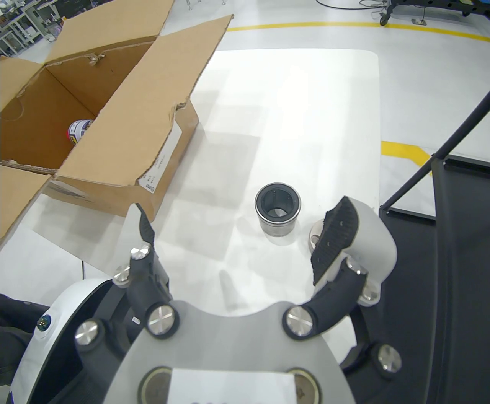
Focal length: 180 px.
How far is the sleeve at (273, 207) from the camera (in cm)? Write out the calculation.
Real size: about 5.1 cm
Edge pixels: (255, 199), (296, 217)
Size in the image = sqrt((296 - 255)^2 + (217 - 199)^2) = 45 px
Depth = focal length * real size / size in the image = 180 * 5.1 / 45 = 20.4 cm
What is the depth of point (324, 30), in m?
1.598
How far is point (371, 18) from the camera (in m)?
1.543
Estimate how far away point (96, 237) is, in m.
0.321
